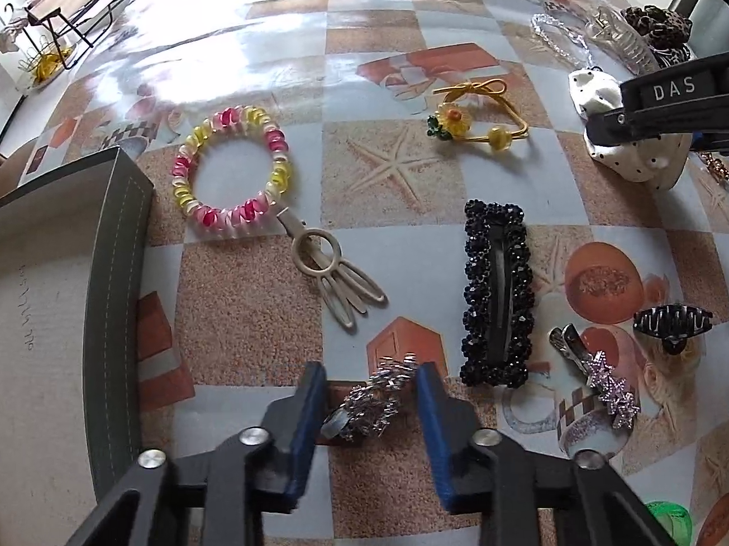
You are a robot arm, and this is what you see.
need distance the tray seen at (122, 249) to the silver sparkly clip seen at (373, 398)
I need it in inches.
Looks like 4.9 in.
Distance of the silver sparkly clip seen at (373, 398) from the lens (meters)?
It's 0.120 m away.
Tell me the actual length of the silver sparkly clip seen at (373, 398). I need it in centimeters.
Approximately 4.3 cm.
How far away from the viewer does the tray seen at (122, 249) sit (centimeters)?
Around 12.2 cm.
